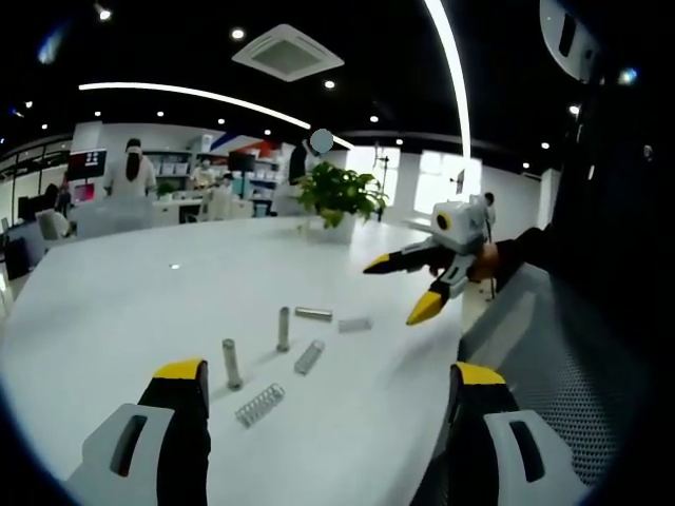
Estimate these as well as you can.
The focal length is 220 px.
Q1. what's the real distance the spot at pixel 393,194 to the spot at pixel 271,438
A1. Somewhere around 514.1 cm.

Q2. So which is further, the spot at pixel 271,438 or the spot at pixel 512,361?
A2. The spot at pixel 512,361, I'd say.

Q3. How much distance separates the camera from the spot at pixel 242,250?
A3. I'd say 66.2 cm.

